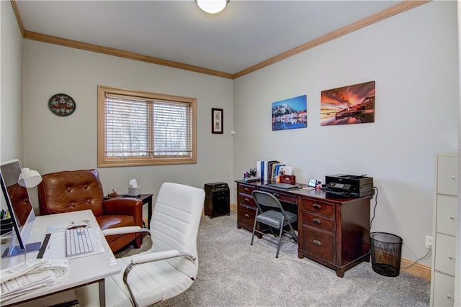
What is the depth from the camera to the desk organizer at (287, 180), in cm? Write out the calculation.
Edges: (279, 179), (295, 179)
True size parallel to the image plane ≈ 22.9 cm
Size in pixels = 295 − 279 = 16 px
Focal length ≈ 240 px
Depth = focal length × true size / size in pixels = 240 × 22.9 / 16 = 343.5 cm
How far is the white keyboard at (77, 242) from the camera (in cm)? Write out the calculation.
Edges: (79, 227), (79, 255)
True size parallel to the image plane ≈ 16.5 cm
Size in pixels = 255 − 227 = 28 px
Depth = focal length × true size / size in pixels = 240 × 16.5 / 28 = 141.4 cm
